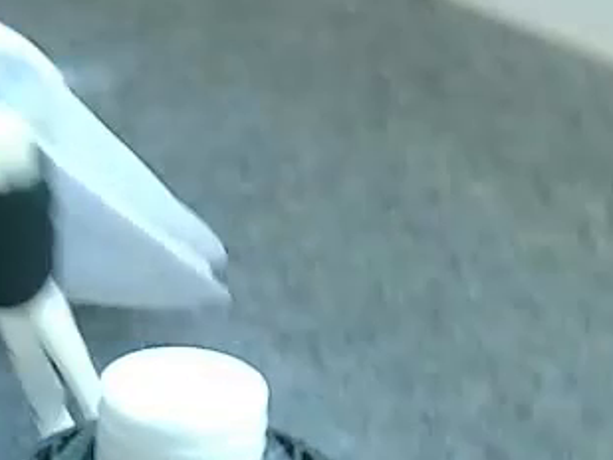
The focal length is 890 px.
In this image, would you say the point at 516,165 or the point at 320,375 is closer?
the point at 320,375

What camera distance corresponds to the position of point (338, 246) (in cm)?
37.7

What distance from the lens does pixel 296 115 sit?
1.405 ft

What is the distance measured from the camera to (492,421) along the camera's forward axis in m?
0.33

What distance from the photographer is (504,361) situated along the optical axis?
34.6 centimetres

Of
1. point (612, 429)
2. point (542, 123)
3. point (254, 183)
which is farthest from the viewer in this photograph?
point (542, 123)

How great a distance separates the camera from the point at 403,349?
34.5 centimetres

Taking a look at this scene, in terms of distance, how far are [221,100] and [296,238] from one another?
0.307 ft

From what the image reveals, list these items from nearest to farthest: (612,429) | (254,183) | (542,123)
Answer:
(612,429), (254,183), (542,123)

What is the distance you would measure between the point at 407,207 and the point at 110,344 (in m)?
0.14

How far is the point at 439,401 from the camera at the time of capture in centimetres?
33.2

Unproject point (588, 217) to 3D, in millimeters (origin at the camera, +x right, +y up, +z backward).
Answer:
(120, 5, -400)

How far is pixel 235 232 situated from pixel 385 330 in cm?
7.6

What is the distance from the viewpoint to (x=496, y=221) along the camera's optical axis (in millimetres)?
394

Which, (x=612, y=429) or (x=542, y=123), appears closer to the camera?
(x=612, y=429)

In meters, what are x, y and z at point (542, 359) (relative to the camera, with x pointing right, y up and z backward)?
(0.089, -0.050, -0.348)

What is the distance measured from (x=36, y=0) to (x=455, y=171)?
0.785ft

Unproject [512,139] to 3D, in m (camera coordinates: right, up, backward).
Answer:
(0.095, 0.041, -0.429)

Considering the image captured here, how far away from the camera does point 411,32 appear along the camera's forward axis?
476 millimetres

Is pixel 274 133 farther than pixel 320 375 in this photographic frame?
Yes

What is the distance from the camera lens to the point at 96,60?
44.5 cm

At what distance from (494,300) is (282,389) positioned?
96 mm
